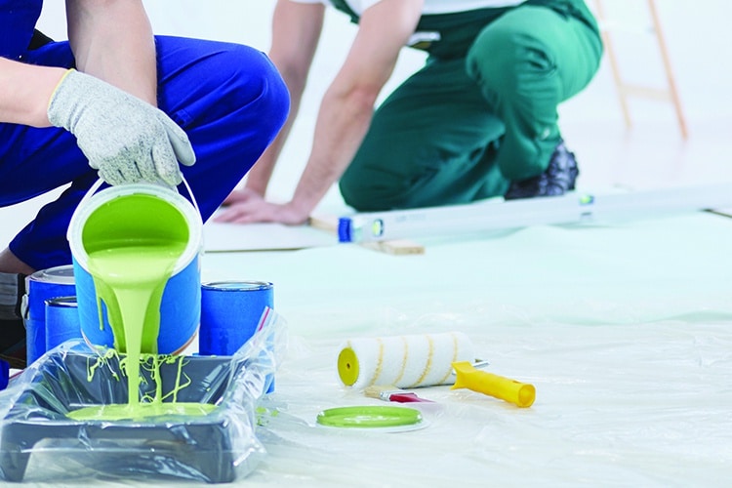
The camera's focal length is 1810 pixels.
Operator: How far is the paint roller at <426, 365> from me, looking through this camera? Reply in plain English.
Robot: Seen from the camera, the paint roller at <426, 365> lies at a depth of 278.7 centimetres.
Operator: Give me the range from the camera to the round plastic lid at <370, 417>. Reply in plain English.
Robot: Seen from the camera, the round plastic lid at <370, 417> lies at a depth of 256.2 centimetres.
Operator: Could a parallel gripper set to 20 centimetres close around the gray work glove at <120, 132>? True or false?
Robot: True
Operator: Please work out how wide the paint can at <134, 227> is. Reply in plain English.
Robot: The true width of the paint can at <134, 227> is 17.7 centimetres.
